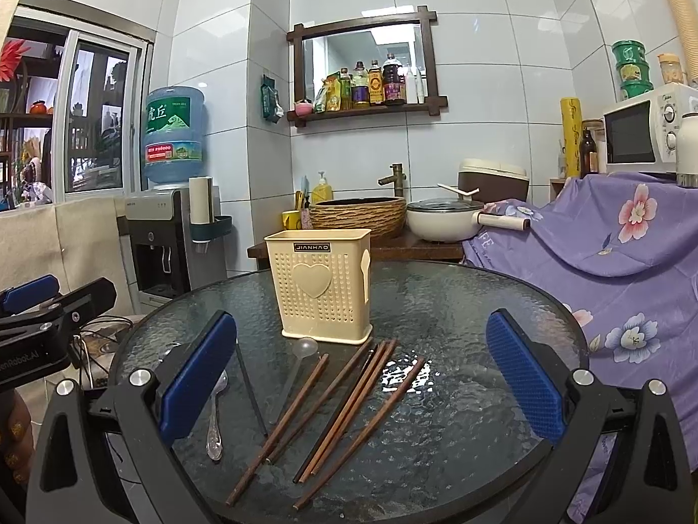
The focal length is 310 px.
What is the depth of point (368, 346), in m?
0.408
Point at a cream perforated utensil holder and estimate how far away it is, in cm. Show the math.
Pixel: (322, 269)
Opposite edges: (275, 287), (369, 286)
Size in pixels = √((369 − 275)² + (287 − 286)²) = 94 px
Physical size ≈ 13.6 cm
Distance from the camera = focal length × physical size / size in pixels = 310 × 13.6 / 94 = 44.9 cm
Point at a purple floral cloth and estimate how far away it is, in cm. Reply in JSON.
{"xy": [590, 251], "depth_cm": 69.3}
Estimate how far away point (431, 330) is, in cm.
44.5
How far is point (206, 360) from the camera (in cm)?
8.7
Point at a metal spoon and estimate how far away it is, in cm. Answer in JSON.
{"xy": [304, 347], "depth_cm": 39.1}
